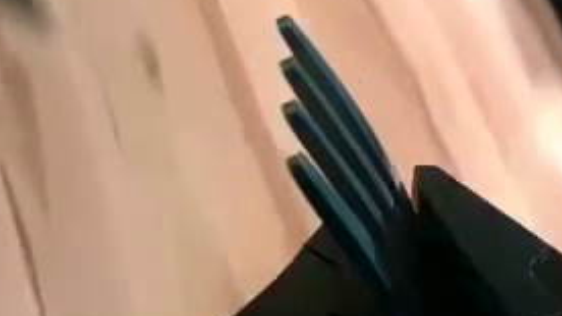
The z-distance from the camera to pixel (540, 268) is 0.07 m.
Comparing pixel (282, 251) and pixel (438, 86), the more distant object is pixel (438, 86).
Of pixel (546, 300) and pixel (286, 190), the one with the larger depth is pixel (286, 190).
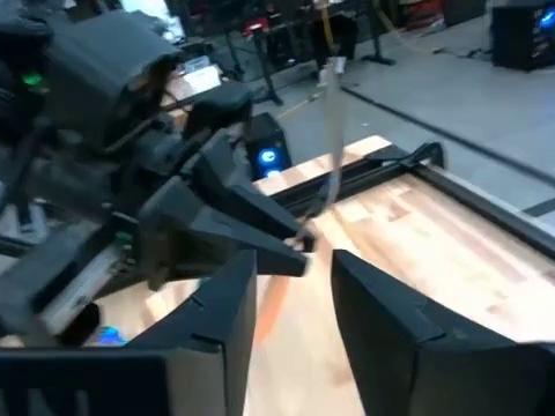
The z-distance from the camera to pixel (6, 133) is 0.18 m.
Comparing pixel (224, 170) and pixel (442, 257), the more distant object is pixel (442, 257).
Of pixel (525, 101) and pixel (146, 237), the one with the larger depth is pixel (525, 101).
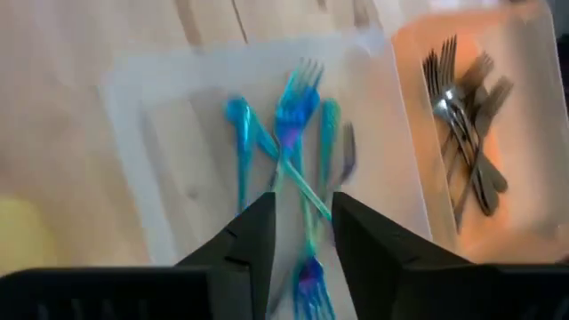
The z-distance from the camera to the blurred blue fork @ (308, 266) is 0.24 m.
Comparing pixel (205, 100) and pixel (552, 151), the more distant object is pixel (552, 151).
Of pixel (133, 62) and pixel (459, 59), the one with the larger depth is pixel (459, 59).
